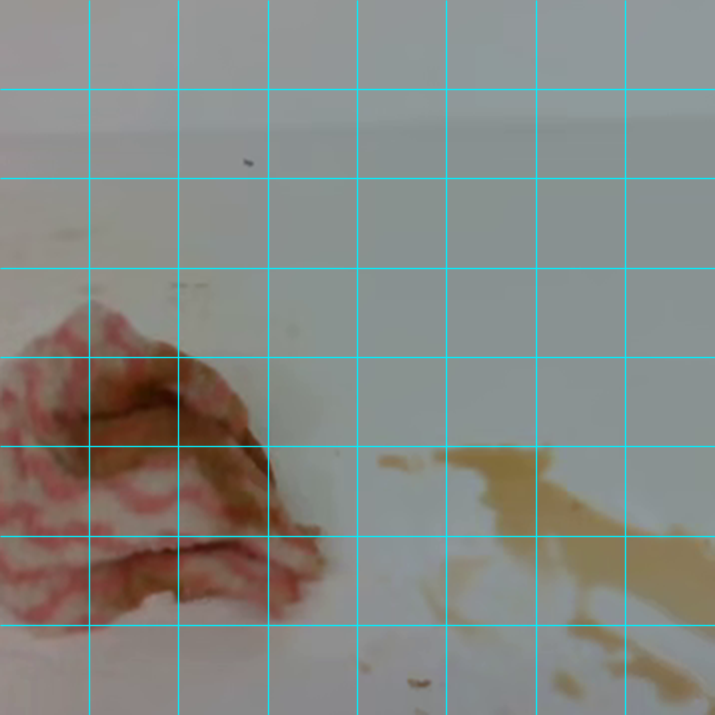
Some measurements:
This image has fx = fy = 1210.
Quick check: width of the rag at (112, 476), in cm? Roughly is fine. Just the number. 10
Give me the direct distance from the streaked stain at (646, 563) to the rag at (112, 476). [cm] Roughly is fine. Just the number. 18
